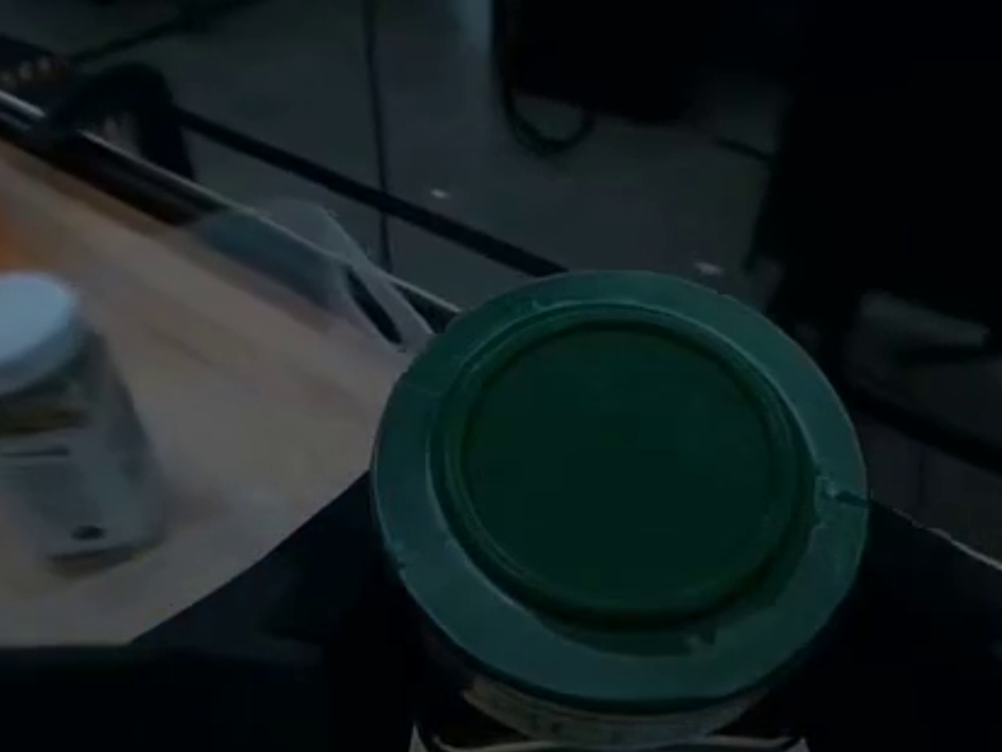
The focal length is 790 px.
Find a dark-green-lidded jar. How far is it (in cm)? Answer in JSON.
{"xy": [616, 463], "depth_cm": 6.6}
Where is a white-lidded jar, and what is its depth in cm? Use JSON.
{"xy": [40, 405], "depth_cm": 24.5}
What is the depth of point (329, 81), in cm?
250.5
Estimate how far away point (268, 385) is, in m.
0.380
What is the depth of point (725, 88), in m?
2.559
